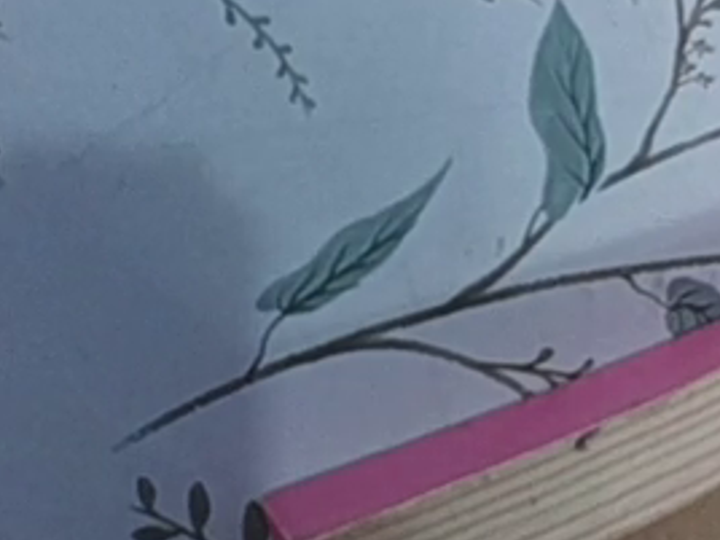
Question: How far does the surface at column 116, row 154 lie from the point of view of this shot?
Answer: 4.0 inches, roughly.

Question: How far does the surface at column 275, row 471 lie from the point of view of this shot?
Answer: 4.3 inches, roughly.

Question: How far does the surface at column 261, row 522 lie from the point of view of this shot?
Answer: 4.3 inches, roughly.

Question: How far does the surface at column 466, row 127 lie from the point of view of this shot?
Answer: 4.5 inches, roughly.

